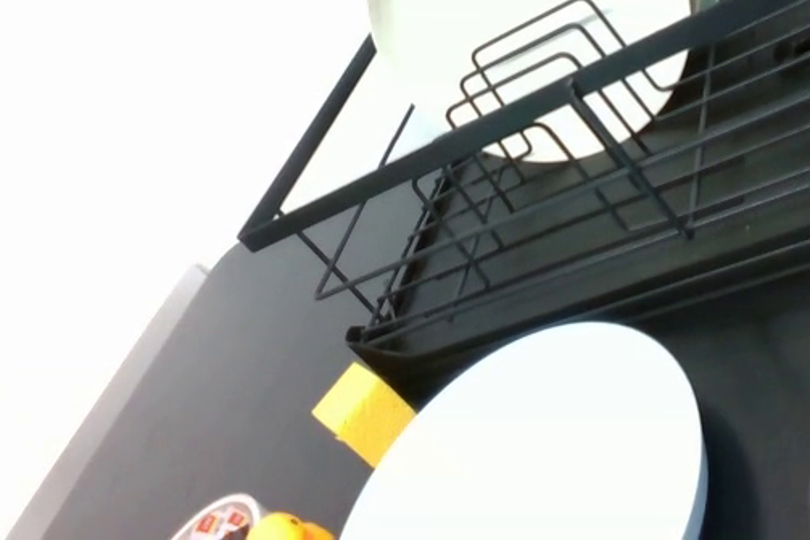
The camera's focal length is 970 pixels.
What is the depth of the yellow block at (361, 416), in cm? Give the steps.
True size ≈ 3.6 cm
Edges: (341, 441), (387, 387)
Size in the image = √((387 − 341)² + (441 − 387)²) = 71 px
Distance = focal length × true size ÷ size in the image = 970 × 3.6 ÷ 71 = 49.2 cm
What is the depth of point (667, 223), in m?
0.48
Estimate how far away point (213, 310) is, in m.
0.78
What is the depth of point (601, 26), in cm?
55.5
